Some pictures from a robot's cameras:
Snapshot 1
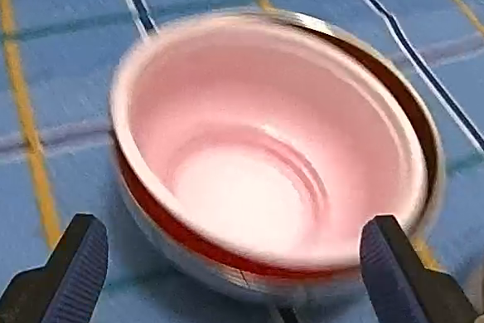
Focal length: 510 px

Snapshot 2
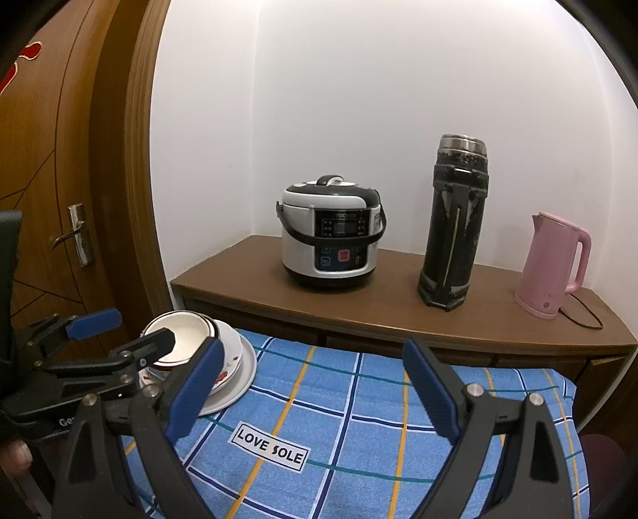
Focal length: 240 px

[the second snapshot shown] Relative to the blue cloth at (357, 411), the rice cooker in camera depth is farther.
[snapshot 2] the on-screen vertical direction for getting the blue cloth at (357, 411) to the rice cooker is up
